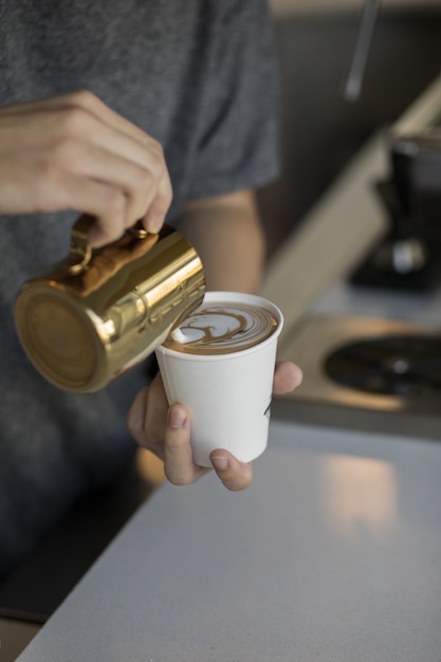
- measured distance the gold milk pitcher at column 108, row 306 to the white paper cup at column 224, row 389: 11.9 cm.
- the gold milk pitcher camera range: 75.6 cm.
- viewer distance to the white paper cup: 84.1 cm.
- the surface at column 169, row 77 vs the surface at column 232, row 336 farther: The surface at column 169, row 77.
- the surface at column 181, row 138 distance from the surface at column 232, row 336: 42.1 cm.
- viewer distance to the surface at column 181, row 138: 123.3 cm.
